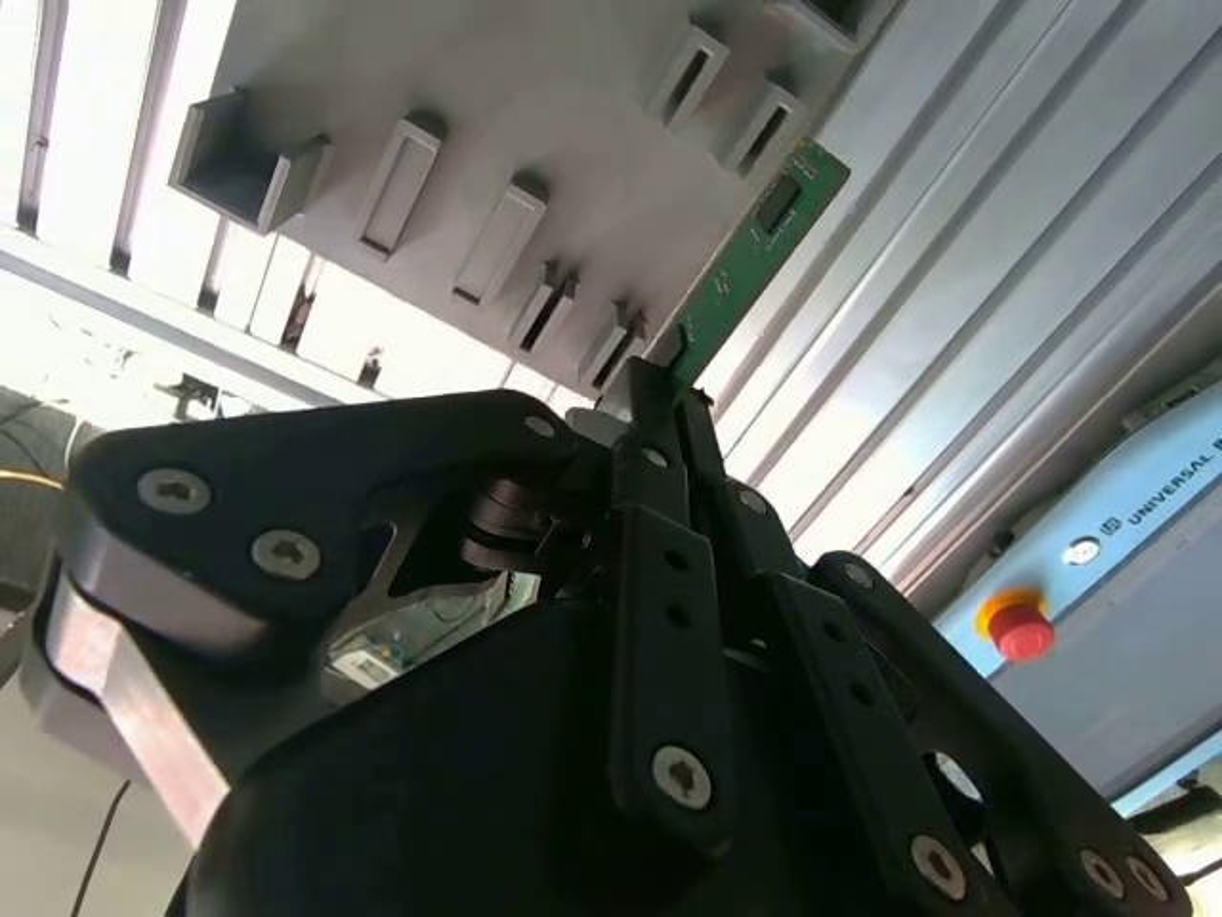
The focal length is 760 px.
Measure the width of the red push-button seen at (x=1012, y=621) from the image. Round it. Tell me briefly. Just about 0.03 m.
